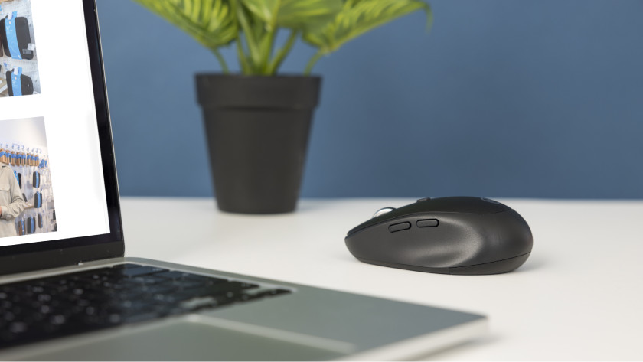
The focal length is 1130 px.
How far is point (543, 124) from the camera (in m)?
1.214
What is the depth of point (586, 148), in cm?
120.9
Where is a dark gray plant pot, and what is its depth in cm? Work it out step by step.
Position in the image: (257, 138)
Endpoints: (257, 76), (257, 212)
Size in the image = 212 - 76 = 136 px
Physical size: about 10.6 cm
Depth = focal length * physical size / size in the image = 1130 * 10.6 / 136 = 88.1 cm
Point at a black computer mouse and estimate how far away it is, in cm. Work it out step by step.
Position in the image: (445, 236)
Endpoints: (345, 239), (532, 236)
Size in the image = sqrt((532 - 345)^2 + (239 - 236)^2) = 187 px
Physical size: about 10.3 cm
Depth = focal length * physical size / size in the image = 1130 * 10.3 / 187 = 62.2 cm
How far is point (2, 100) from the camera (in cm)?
59.9
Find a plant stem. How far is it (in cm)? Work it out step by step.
Position in the image: (249, 39)
Endpoints: (239, 6), (256, 70)
Size in the image = sqrt((256 - 239)^2 + (70 - 6)^2) = 66 px
Physical size: about 5.2 cm
Depth = focal length * physical size / size in the image = 1130 * 5.2 / 66 = 89.0 cm
